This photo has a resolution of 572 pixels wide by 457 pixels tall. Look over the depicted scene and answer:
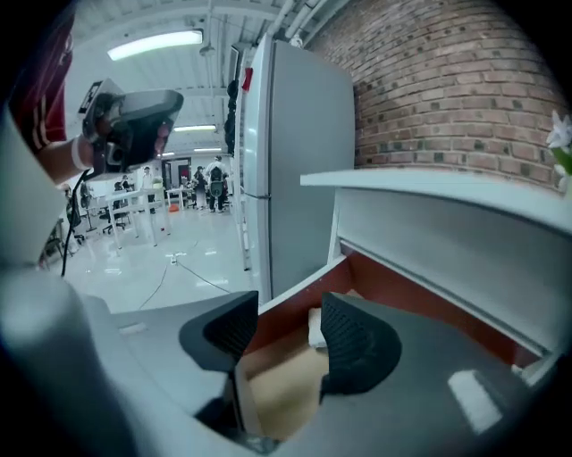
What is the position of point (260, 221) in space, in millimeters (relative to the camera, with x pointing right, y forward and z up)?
(-109, 535, 18)

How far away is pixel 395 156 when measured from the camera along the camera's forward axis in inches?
19.26

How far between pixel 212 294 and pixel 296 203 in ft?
2.828

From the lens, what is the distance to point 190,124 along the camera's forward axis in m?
3.109

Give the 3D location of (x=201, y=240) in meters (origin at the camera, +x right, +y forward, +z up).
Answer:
(-1.186, 1.672, -0.196)

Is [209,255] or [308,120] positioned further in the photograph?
[209,255]

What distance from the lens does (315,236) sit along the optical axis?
0.673 meters

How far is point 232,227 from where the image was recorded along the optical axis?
2.257m

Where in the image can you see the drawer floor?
(276, 384)

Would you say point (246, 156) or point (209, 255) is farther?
point (209, 255)

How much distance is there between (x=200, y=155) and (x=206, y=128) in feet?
3.645

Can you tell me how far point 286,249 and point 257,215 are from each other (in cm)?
21.0

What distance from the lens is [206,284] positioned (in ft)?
3.026

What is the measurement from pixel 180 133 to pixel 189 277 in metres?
4.592

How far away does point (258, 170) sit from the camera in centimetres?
46.8

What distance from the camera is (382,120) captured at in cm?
49.2

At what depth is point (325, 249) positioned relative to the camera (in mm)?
726

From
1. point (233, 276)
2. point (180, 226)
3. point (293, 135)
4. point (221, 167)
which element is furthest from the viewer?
point (221, 167)
